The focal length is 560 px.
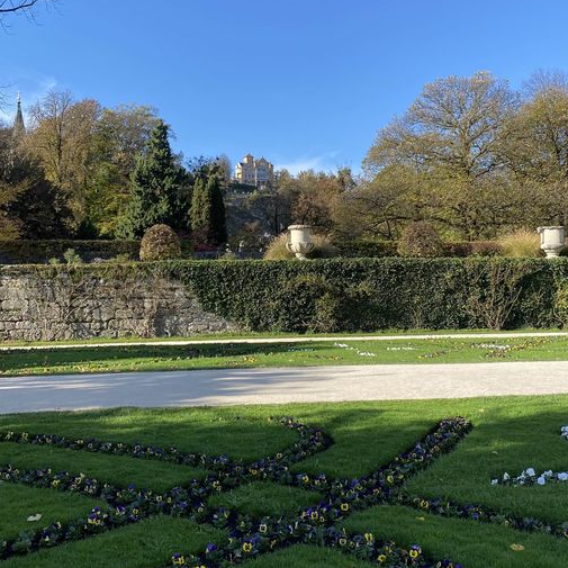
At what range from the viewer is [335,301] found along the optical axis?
15.8 meters

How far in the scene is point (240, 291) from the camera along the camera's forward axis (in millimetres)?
16057

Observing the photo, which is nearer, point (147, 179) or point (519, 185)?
point (519, 185)

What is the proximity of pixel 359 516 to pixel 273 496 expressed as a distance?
609 millimetres

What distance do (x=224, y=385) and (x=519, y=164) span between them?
2535 centimetres

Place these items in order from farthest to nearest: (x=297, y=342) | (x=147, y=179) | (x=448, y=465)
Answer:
(x=147, y=179) > (x=297, y=342) > (x=448, y=465)

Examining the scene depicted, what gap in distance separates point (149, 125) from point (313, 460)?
44567mm

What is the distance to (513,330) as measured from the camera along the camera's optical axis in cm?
1625

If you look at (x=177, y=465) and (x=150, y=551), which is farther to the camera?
(x=177, y=465)

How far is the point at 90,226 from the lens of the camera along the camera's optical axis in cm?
3455

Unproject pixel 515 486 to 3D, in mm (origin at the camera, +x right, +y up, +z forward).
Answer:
(1561, -1360, 3888)

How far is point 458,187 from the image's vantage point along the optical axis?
26.6 m

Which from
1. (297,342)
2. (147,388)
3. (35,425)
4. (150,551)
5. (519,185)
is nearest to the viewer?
(150,551)

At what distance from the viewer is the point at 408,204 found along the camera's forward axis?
28196 millimetres

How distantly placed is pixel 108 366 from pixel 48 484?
6459 mm

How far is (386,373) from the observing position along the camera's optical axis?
870 cm

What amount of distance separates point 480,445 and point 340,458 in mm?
1210

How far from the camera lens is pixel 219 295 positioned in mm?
16111

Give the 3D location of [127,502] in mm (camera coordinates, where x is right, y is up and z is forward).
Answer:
(-1004, -1396, 3646)

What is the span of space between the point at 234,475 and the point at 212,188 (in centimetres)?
3526

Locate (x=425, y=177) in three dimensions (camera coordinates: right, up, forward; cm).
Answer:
(730, 552, 2873)

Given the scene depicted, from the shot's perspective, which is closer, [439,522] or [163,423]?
[439,522]

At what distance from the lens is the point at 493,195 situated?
2611 centimetres
